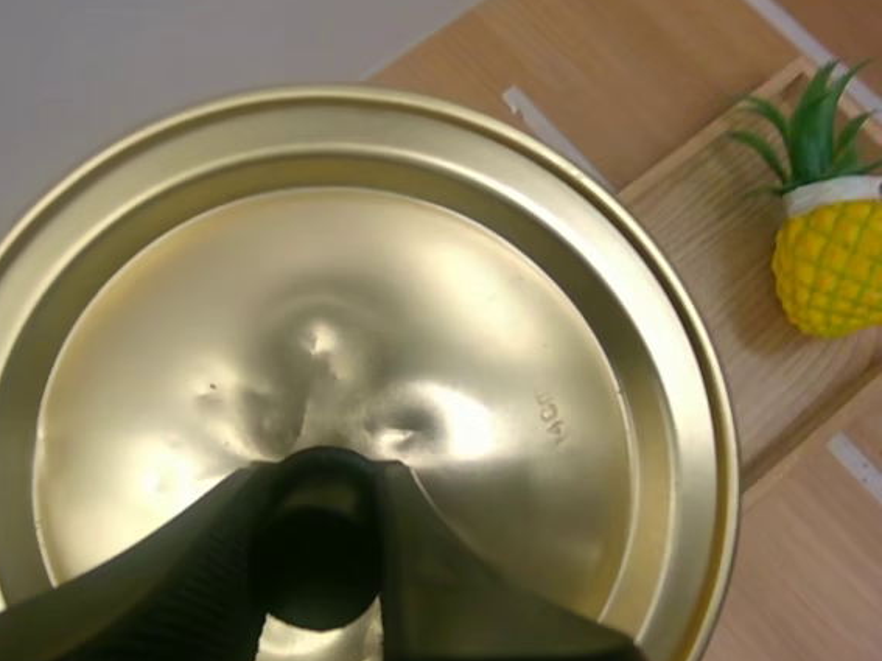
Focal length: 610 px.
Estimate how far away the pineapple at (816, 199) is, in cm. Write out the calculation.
True size ≈ 11.1 cm
Edge pixels: (797, 105), (845, 333)
Size in pixels = √((845 − 797)² + (333 − 105)²) = 233 px
Distance from the camera = focal length × true size ÷ size in pixels = 610 × 11.1 ÷ 233 = 29.1 cm
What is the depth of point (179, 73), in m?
0.353
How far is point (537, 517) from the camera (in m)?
0.150
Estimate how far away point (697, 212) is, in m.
0.334
